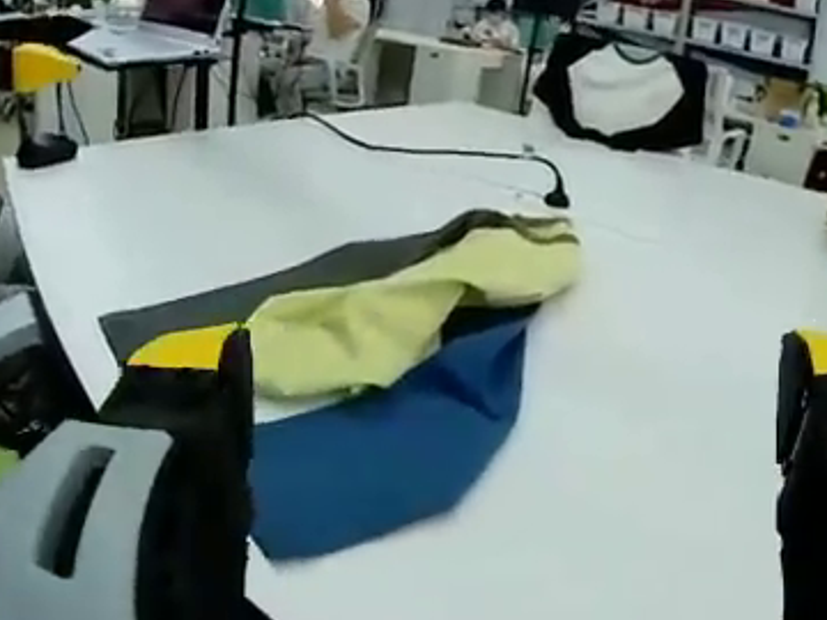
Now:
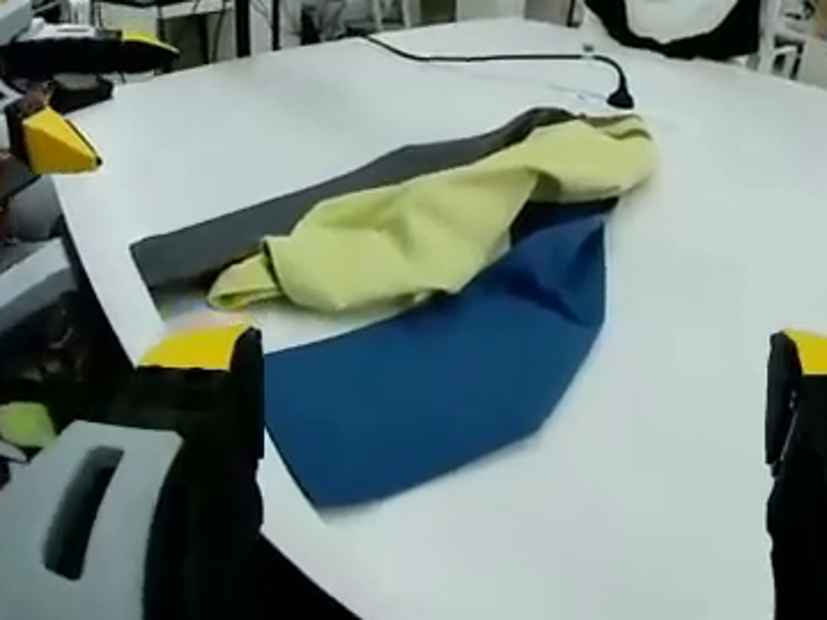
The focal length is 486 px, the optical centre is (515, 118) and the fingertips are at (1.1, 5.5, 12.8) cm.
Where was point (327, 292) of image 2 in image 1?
[274, 379]
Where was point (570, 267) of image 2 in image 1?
[491, 369]
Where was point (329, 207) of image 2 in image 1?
[278, 302]
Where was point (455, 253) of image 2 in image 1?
[387, 353]
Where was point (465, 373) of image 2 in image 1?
[394, 456]
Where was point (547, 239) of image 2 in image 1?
[471, 343]
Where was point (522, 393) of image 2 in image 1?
[442, 477]
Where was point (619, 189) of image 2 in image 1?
[541, 296]
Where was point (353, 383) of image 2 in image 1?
[299, 459]
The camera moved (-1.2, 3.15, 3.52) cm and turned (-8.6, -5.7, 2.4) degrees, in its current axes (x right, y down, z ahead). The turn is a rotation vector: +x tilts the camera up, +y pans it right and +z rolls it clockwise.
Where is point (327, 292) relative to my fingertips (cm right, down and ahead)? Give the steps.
Match in image 1: (274, 379)
Lens distortion: too large to triangulate
Depth: about 22.1 cm
Right of the camera: about -9.5 cm
Down from the camera: about 8.8 cm
From the fingertips = (right, down, depth) - fingertips = (-9.5, 8.8, 22.1) - (1.1, 5.5, 12.8) = (-10.6, 3.3, 9.3) cm
Would the fingertips close on that exact spot? no
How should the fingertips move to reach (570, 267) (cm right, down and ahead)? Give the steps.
Match in image 1: (491, 369)
Lens distortion: too large to triangulate
Depth: about 27.6 cm
Right of the camera: about 3.3 cm
Down from the camera: about 8.8 cm
From the fingertips = (right, down, depth) - fingertips = (3.3, 8.8, 27.6) - (1.1, 5.5, 12.8) = (2.2, 3.3, 14.8) cm
Would the fingertips close on that exact spot? no
